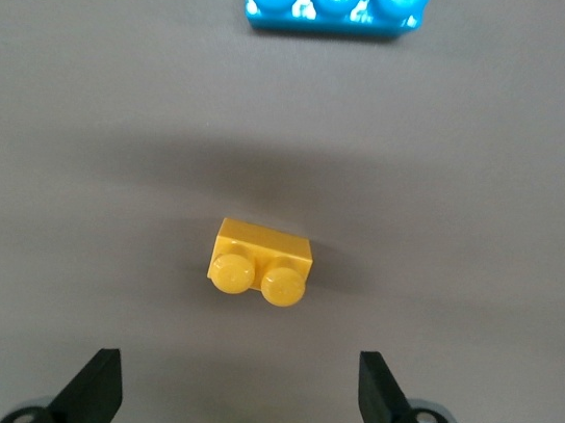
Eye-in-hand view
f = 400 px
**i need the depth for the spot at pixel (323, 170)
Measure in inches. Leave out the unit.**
10.8

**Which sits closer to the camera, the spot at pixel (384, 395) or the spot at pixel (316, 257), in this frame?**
spot at pixel (384, 395)

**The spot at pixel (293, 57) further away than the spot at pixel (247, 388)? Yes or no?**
no

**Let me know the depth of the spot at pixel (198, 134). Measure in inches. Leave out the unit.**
10.4

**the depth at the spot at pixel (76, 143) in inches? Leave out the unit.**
10.4

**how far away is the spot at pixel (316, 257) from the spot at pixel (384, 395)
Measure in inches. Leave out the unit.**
6.9

